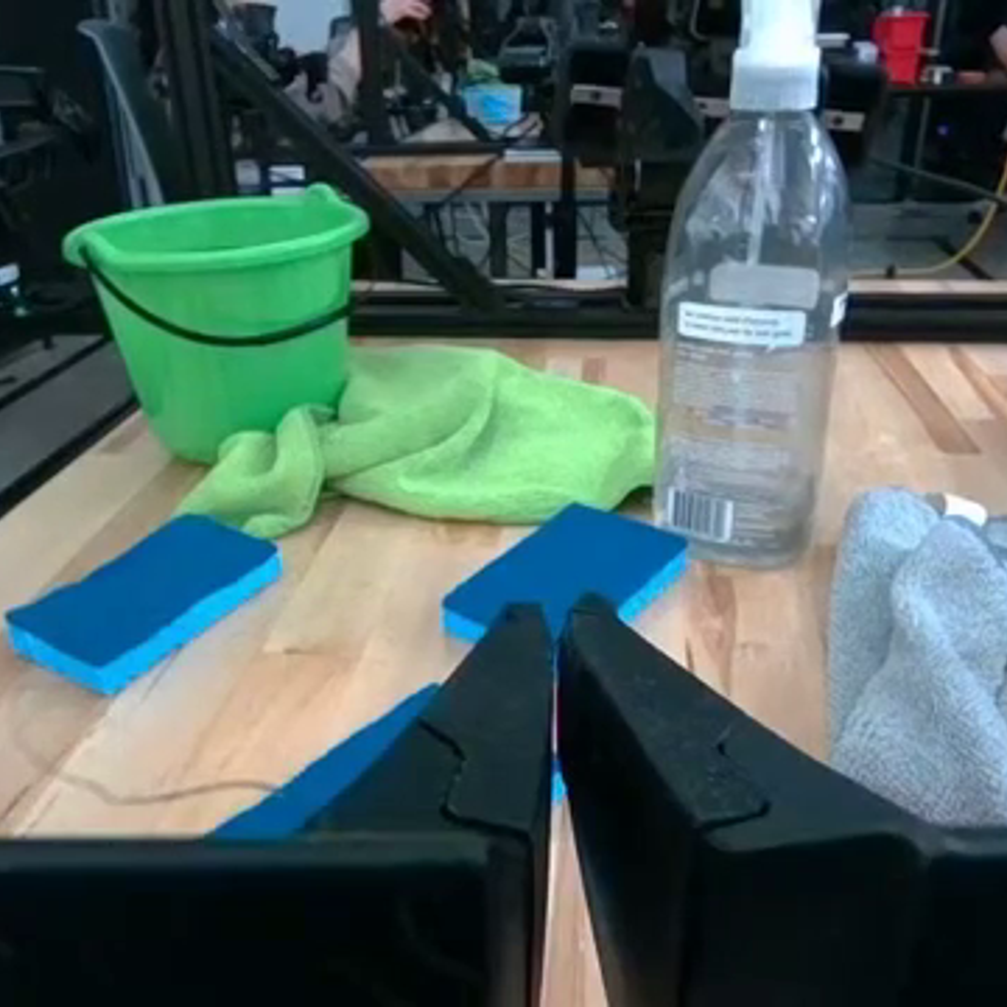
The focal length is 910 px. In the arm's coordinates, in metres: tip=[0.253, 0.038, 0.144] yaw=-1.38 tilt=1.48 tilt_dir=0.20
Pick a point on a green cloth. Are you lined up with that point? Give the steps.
Green cloth: at (468, 437)
Where the gripper would land, going straight down: below the picture
Offset right in the picture ≈ -0.028 m
Offset up in the picture ≈ 0.390 m
Picture right, in the arm's axes = (cos(yaw), sin(yaw)) = (cos(-1.38), sin(-1.38)) = (0.190, -0.982)
Picture up, in the arm's axes = (-sin(yaw), cos(yaw)) = (0.982, 0.190)
Move = offset right * picture right + offset up * picture up = -0.028 * (0.190, -0.982) + 0.390 * (0.982, 0.190) = (0.378, 0.102) m
Target = tip + move = (0.253, 0.038) + (0.378, 0.102) = (0.631, 0.140) m
Length of the move = sqrt(0.378^2 + 0.102^2) = 0.392 m
Lined up (within 0.02 m)? 0.392 >= 0.02, so no
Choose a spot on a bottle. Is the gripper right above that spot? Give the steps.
Bottle: at (759, 225)
Where the gripper would land, going straight down: below the picture
Offset right in the picture ≈ 0.098 m
Offset up in the picture ≈ 0.276 m
Picture right, in the arm's axes = (cos(yaw), sin(yaw)) = (cos(-1.38), sin(-1.38)) = (0.190, -0.982)
Picture up, in the arm's axes = (-sin(yaw), cos(yaw)) = (0.982, 0.190)
Move = offset right * picture right + offset up * picture up = 0.098 * (0.190, -0.982) + 0.276 * (0.982, 0.190) = (0.290, -0.044) m
Target = tip + move = (0.253, 0.038) + (0.290, -0.044) = (0.543, -0.006) m
Length of the move = sqrt(0.290^2 + (-0.044)^2) = 0.293 m
Lined up (within 0.02 m)? 0.293 >= 0.02, so no
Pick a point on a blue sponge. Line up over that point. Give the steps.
Blue sponge: at (102, 627)
Where the gripper would land, going straight down: below the picture
Offset right in the picture ≈ -0.179 m
Offset up in the picture ≈ 0.224 m
Picture right, in the arm's axes = (cos(yaw), sin(yaw)) = (cos(-1.38), sin(-1.38)) = (0.190, -0.982)
Picture up, in the arm's axes = (-sin(yaw), cos(yaw)) = (0.982, 0.190)
Move = offset right * picture right + offset up * picture up = -0.179 * (0.190, -0.982) + 0.224 * (0.982, 0.190) = (0.186, 0.218) m
Target = tip + move = (0.253, 0.038) + (0.186, 0.218) = (0.439, 0.256) m
Length of the move = sqrt(0.186^2 + 0.218^2) = 0.287 m
Lined up already (within 0.02 m)? 0.287 >= 0.02, so no
